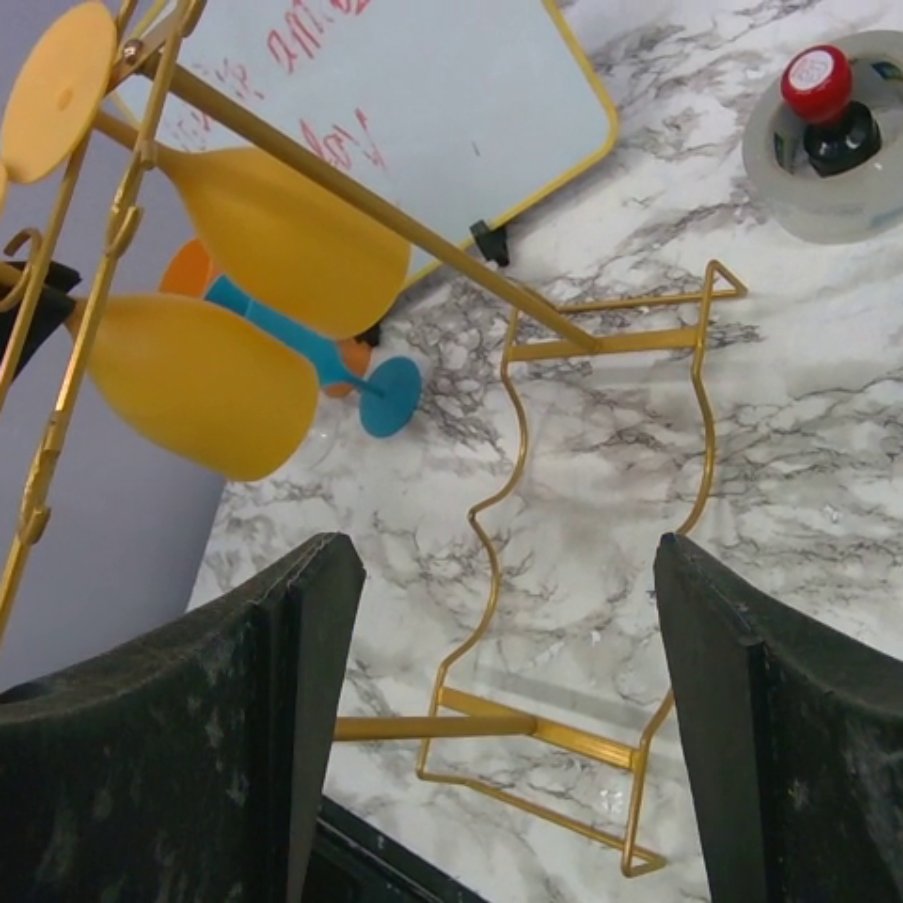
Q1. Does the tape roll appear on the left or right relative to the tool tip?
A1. Right

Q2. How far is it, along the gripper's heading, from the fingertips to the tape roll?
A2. Roughly 283 mm

